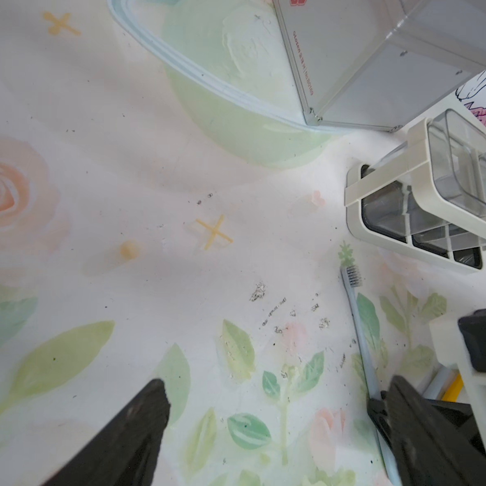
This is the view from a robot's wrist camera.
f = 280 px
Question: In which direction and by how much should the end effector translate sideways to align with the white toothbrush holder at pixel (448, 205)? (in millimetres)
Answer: 136 millimetres right.

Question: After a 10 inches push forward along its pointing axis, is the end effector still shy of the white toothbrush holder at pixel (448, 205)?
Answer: No

